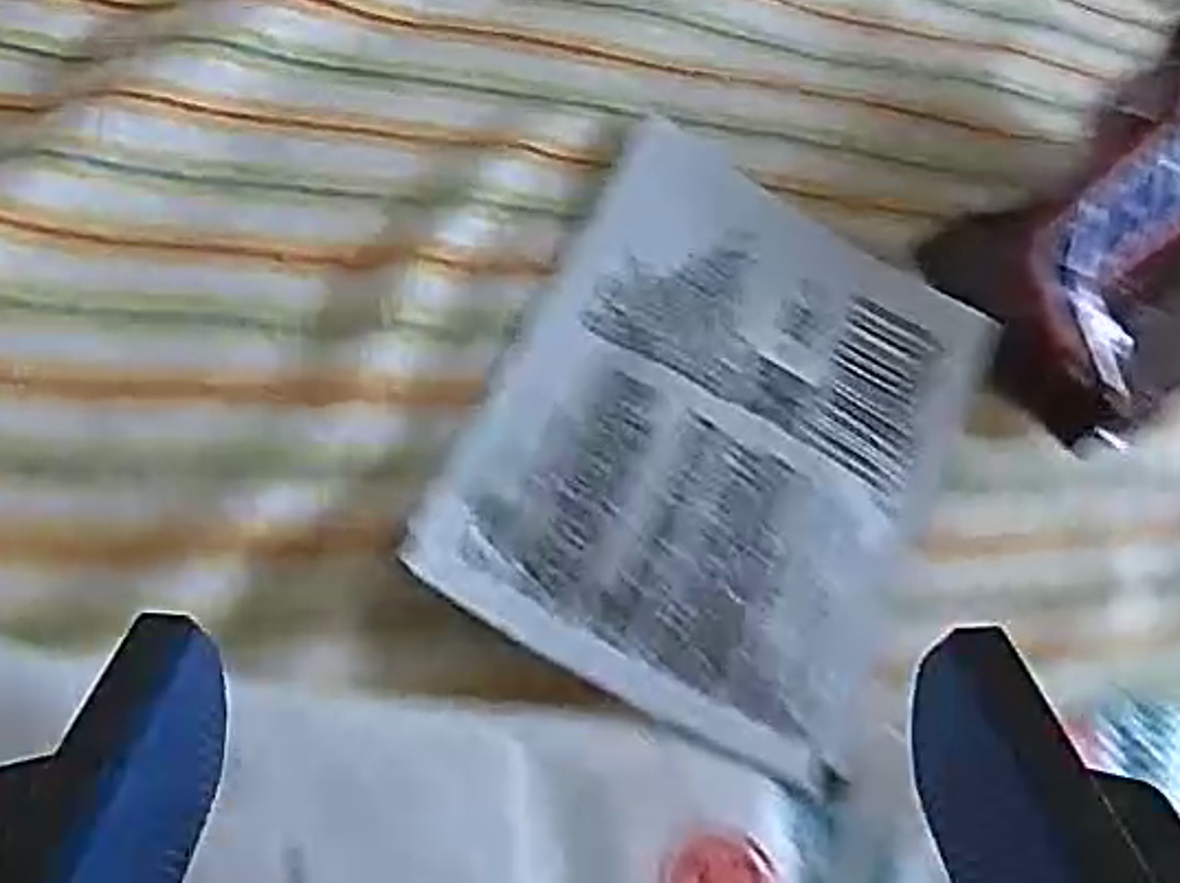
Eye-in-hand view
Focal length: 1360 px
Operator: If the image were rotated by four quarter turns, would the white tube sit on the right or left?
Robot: Left.
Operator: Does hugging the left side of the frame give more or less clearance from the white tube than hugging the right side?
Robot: Less.
